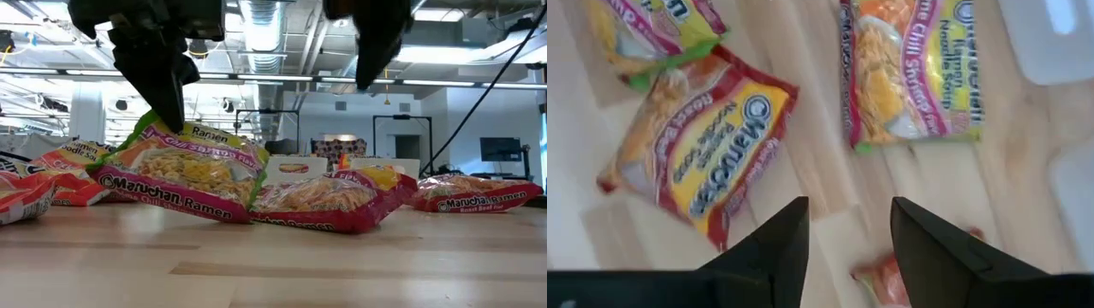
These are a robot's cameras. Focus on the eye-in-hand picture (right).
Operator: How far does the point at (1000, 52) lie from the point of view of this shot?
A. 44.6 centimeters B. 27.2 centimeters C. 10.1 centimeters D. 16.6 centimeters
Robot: B.
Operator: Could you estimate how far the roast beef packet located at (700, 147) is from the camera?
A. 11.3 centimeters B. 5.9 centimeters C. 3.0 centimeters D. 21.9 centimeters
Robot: D.
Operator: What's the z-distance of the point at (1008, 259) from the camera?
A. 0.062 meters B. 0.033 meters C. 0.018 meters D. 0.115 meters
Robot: A.
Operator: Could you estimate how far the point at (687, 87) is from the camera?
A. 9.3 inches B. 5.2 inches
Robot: A.
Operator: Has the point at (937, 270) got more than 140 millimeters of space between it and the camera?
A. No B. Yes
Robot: A.
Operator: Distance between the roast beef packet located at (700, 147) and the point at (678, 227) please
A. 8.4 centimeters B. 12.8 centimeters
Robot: A.
